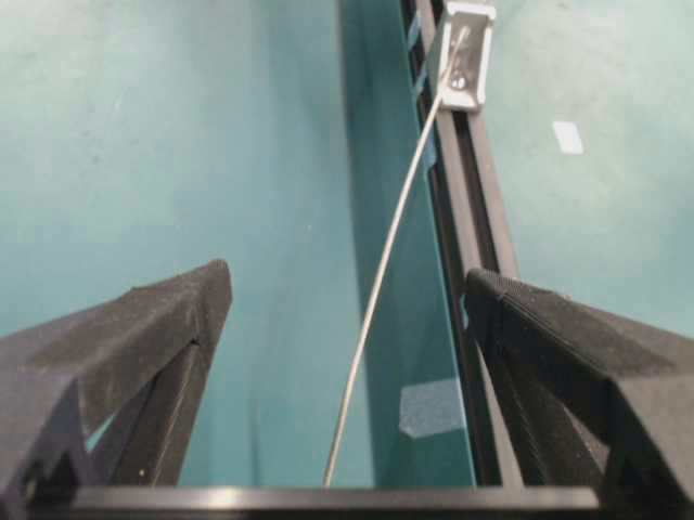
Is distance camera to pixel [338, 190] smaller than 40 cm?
yes

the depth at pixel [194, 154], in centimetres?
28.0 cm

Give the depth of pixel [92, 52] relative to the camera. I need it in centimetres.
30.1 cm

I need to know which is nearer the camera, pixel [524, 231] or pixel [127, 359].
pixel [127, 359]

